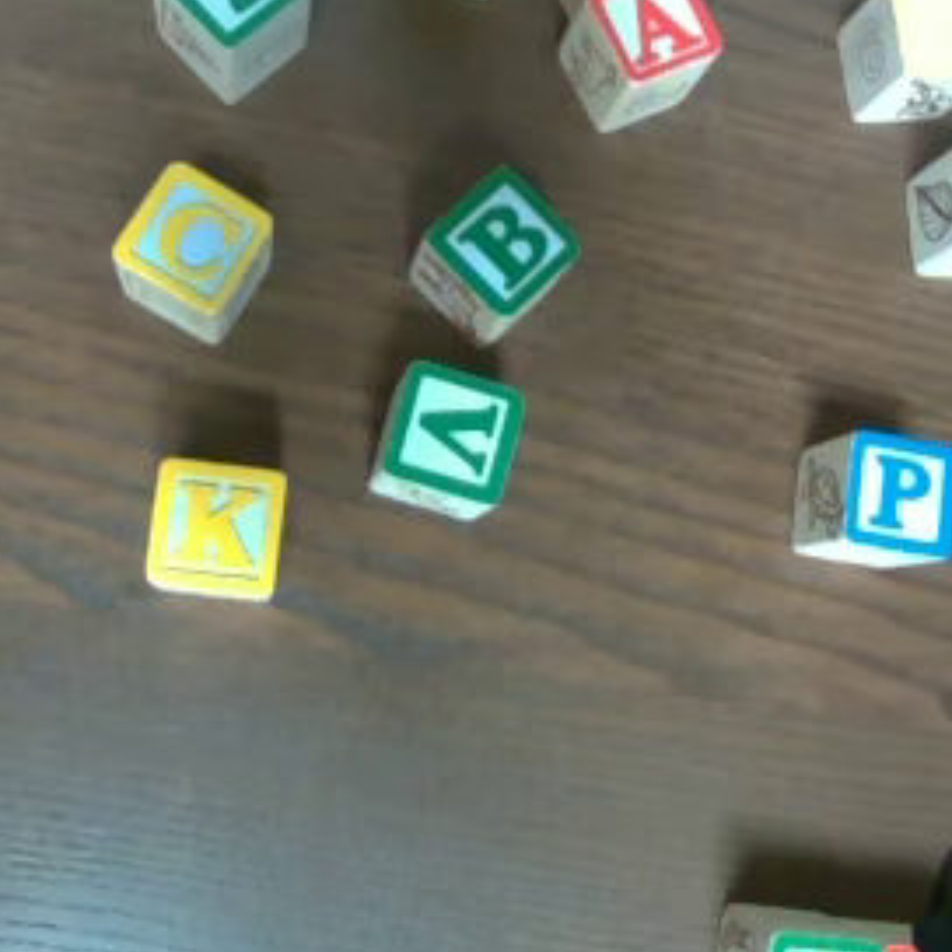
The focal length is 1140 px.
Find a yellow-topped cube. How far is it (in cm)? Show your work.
Location: (218, 509)
Opposite edges: (209, 596), (224, 468)
Size in the image = sqrt((224 - 209)^2 + (596 - 468)^2) = 129 px
Real size: about 3.1 cm
Distance from the camera = focal length * real size / size in the image = 1140 * 3.1 / 129 = 27.4 cm
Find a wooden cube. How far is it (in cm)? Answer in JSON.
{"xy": [918, 40], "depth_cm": 31.0}
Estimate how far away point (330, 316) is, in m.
0.309
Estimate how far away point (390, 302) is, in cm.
31.2
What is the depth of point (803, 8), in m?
0.339
